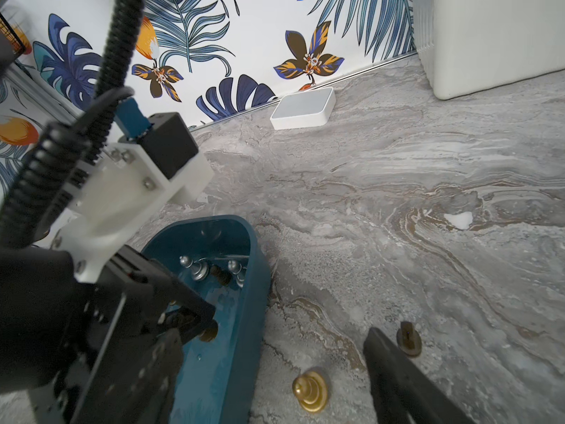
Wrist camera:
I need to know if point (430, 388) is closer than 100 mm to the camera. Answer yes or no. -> yes
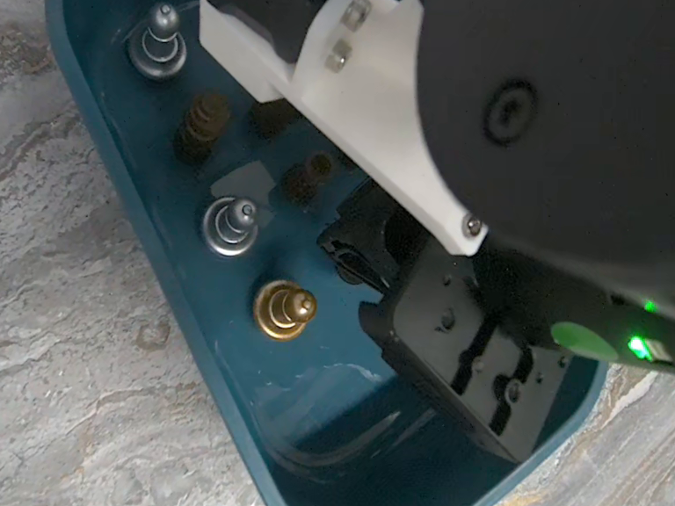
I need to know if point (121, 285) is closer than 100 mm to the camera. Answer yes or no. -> no
